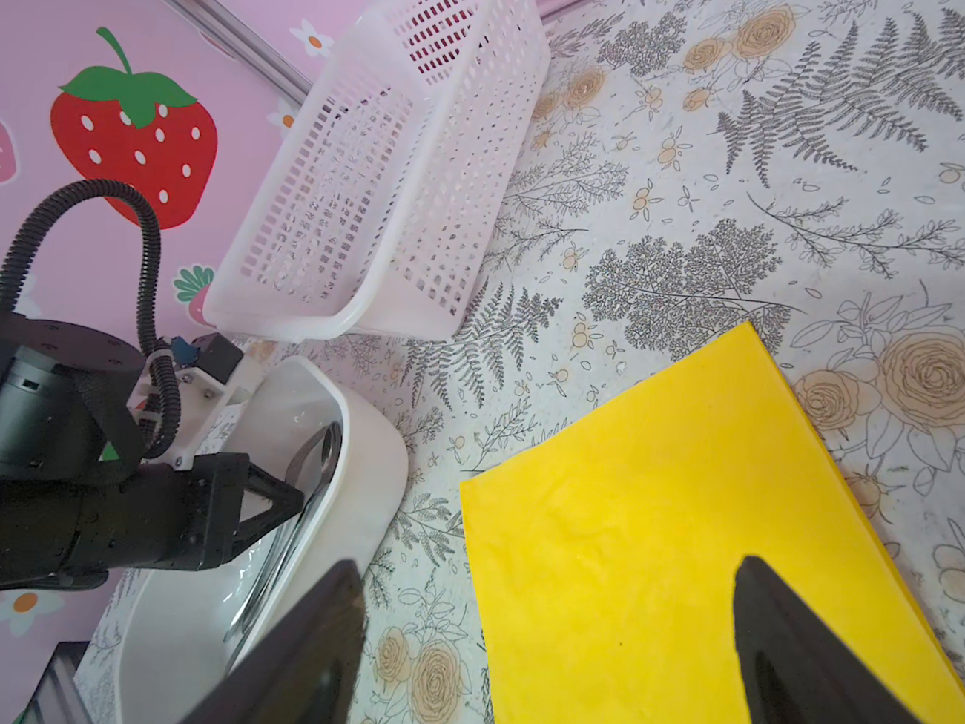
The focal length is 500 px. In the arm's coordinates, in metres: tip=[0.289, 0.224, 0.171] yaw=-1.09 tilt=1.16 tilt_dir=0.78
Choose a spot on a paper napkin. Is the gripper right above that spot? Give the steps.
Paper napkin: pixel (653, 565)
Spot straight below the gripper: (763, 630)
Gap right in the picture ≈ -0.044 m
Gap up in the picture ≈ 0.026 m
Picture right, in the arm's axes = (cos(yaw), sin(yaw)) = (cos(-1.09), sin(-1.09)) = (0.462, -0.887)
Picture up, in the arm's axes = (-sin(yaw), cos(yaw)) = (0.887, 0.462)
Move = gap right × picture right + gap up × picture up = -0.044 × (0.462, -0.887) + 0.026 × (0.887, 0.462) = (0.003, 0.051) m
New position = tip + move = (0.289, 0.224) + (0.003, 0.051) = (0.292, 0.275) m
Distance to move = √(0.003² + 0.051²) = 0.051 m
Lined up (within 0.02 m)? 0.051 ≥ 0.02, so no
